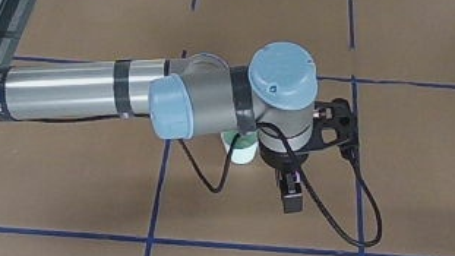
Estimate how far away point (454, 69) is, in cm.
126.0
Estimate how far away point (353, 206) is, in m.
1.057
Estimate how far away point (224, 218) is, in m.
1.050
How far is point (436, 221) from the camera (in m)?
1.048
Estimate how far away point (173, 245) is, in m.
1.019
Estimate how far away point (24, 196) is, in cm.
107.3
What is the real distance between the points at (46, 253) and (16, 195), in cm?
14.5
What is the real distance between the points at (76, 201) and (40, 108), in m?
0.392
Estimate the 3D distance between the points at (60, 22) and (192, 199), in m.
0.591
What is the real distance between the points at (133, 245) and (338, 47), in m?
0.647
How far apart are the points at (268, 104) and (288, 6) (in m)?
0.800
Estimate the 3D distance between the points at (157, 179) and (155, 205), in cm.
5.6
